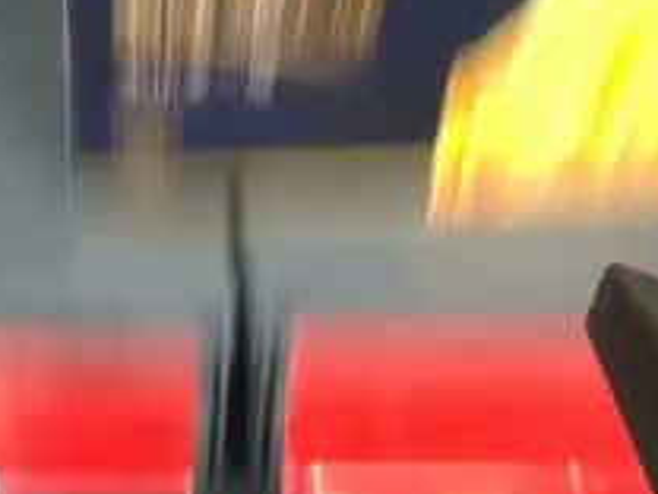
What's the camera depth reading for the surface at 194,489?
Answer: 21.2 cm
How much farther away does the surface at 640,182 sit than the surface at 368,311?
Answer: 4.2 cm
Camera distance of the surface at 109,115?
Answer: 23.5 cm
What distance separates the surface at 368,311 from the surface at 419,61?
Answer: 5.7 cm
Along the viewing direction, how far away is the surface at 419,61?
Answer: 24.3 cm
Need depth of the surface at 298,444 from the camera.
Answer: 23.3 cm
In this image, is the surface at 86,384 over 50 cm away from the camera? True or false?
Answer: false
